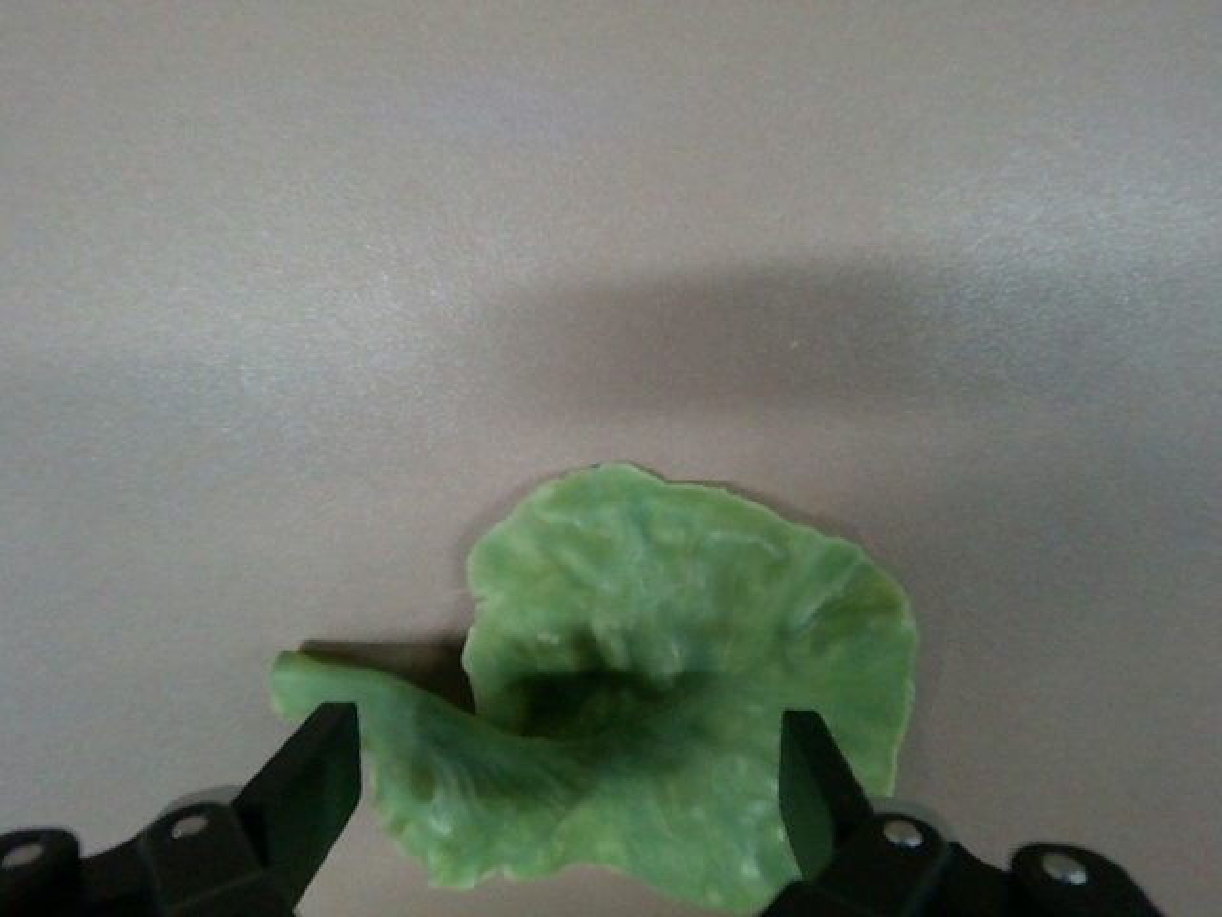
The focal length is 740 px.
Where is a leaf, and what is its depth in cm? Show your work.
Location: (667, 705)
Edges: (427, 866), (803, 528)
Span in pixels = sqrt((803 - 427)^2 + (866 - 528)^2) = 506 px
True span ≈ 11.2 cm
Distance = focal length * true span / span in pixels = 740 * 11.2 / 506 = 16.4 cm
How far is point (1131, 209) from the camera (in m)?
0.160
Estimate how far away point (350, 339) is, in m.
0.164
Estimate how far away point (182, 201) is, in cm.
15.9
